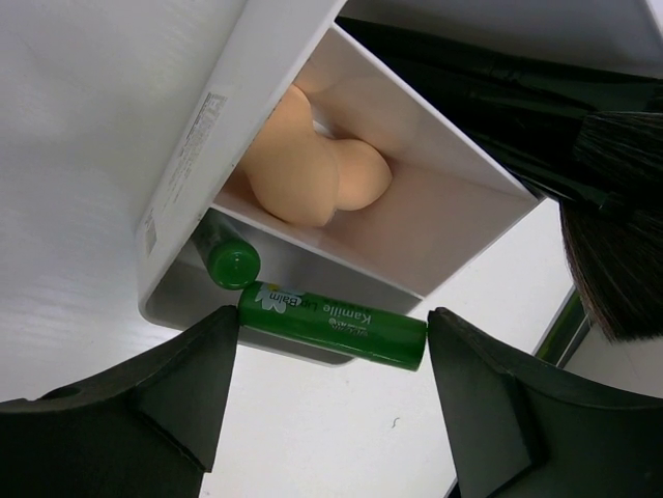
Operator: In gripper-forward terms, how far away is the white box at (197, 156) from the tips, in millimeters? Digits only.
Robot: 34
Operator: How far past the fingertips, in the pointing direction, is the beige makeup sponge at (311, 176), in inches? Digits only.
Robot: 1.4
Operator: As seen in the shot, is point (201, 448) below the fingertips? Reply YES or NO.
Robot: YES
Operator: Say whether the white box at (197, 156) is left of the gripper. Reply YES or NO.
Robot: YES
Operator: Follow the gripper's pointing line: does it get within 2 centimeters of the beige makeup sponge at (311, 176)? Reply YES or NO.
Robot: NO
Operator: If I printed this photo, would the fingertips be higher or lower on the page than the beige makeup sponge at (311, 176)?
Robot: lower
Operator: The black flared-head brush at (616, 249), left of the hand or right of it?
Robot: right
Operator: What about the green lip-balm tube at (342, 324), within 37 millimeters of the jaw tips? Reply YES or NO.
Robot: YES
